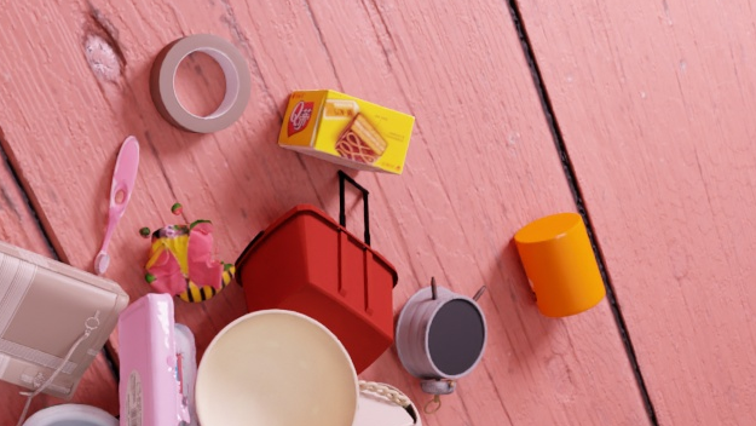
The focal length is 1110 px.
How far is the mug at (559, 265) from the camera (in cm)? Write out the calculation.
Opposite edges: (543, 216), (576, 314)
True size across the view ≈ 11.8 cm
Size in pixels = √((576 − 543)² + (314 − 216)²) = 103 px
Distance from the camera = focal length × true size ÷ size in pixels = 1110 × 11.8 ÷ 103 = 127.2 cm
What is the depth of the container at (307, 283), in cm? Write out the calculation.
Opposite edges: (281, 217), (386, 351)
True size across the view ≈ 17.1 cm
Size in pixels = √((386 − 281)² + (351 − 217)²) = 170 px
Distance from the camera = focal length × true size ÷ size in pixels = 1110 × 17.1 ÷ 170 = 111.7 cm
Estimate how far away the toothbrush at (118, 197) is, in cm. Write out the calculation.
Opposite edges: (133, 136), (101, 275)
True size across the view ≈ 13.5 cm
Size in pixels = √((133 − 101)² + (275 − 136)²) = 143 px
Distance from the camera = focal length × true size ÷ size in pixels = 1110 × 13.5 ÷ 143 = 104.8 cm
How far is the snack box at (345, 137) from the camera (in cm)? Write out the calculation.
Opposite edges: (283, 111), (407, 151)
True size across the view ≈ 13.0 cm
Size in pixels = √((407 − 283)² + (151 − 111)²) = 130 px
Distance from the camera = focal length × true size ÷ size in pixels = 1110 × 13.0 ÷ 130 = 111.0 cm
